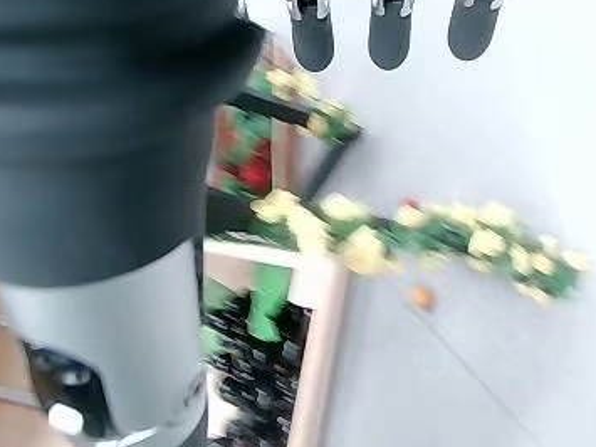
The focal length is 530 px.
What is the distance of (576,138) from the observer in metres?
0.734

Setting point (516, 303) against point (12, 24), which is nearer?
point (12, 24)

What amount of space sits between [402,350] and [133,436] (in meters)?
0.811

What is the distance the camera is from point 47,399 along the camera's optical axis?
3.36 inches

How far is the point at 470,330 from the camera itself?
787mm

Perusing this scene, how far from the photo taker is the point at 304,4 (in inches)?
6.67

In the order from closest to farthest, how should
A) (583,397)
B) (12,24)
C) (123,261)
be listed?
(12,24)
(123,261)
(583,397)

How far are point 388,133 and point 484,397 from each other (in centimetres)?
46.5

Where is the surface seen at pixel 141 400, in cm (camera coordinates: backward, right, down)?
(-8.6, -2.4, 2.8)

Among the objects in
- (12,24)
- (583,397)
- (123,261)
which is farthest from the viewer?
(583,397)

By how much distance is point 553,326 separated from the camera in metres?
0.715

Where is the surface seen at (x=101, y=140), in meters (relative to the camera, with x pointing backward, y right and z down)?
(-0.059, -0.022, -0.009)

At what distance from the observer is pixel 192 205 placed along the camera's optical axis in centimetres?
7.3

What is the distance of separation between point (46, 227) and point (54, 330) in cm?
1.8

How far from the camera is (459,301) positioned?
2.651 ft

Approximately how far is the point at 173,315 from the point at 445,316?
0.788 m

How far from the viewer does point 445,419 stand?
795mm

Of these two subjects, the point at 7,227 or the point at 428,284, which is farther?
the point at 428,284

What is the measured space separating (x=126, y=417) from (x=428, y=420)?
80.3 centimetres

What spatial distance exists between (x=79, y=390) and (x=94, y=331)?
0.012 metres

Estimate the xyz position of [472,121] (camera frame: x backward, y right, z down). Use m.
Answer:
(-0.847, 0.285, -0.166)

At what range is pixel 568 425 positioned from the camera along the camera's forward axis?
0.685 meters
